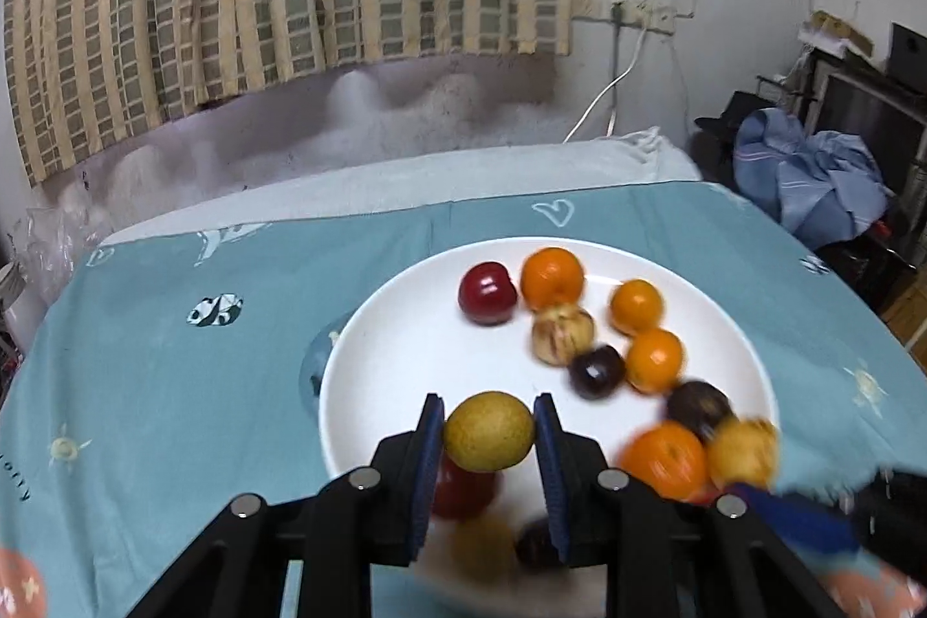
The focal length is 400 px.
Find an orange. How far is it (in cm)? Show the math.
Location: (552, 273)
Endpoints: (520, 283), (583, 271)
Size in pixels = sqrt((583 - 520)^2 + (283 - 271)^2) = 64 px
True size: about 4.2 cm
Distance = focal length * true size / size in pixels = 400 * 4.2 / 64 = 26.2 cm
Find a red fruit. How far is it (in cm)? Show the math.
Location: (488, 296)
Endpoints: (473, 267), (499, 323)
Size in pixels = sqrt((499 - 473)^2 + (323 - 267)^2) = 62 px
True size: about 4.0 cm
Distance = focal length * true size / size in pixels = 400 * 4.0 / 62 = 25.8 cm
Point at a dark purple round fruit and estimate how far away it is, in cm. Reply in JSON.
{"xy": [596, 372], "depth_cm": 21.1}
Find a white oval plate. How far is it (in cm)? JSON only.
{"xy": [409, 343], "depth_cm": 24.8}
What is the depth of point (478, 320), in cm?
26.0
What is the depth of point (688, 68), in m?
0.946
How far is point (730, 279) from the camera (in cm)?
29.3
